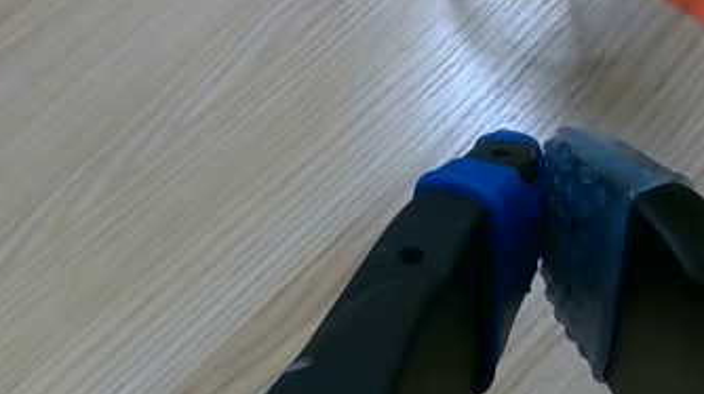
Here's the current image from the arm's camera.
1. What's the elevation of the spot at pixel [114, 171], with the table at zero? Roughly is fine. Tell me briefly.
It's 0 inches up.
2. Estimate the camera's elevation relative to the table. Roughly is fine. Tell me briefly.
The camera is at 10 inches.
